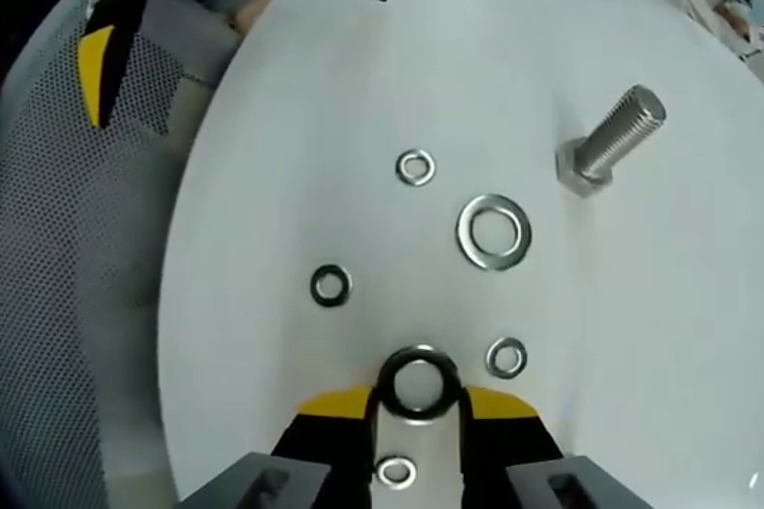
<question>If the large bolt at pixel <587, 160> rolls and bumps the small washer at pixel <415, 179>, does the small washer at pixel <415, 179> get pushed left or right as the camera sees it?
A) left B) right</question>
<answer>A) left</answer>
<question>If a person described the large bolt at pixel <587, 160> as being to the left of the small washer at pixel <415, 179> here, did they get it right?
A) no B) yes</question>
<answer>A) no</answer>
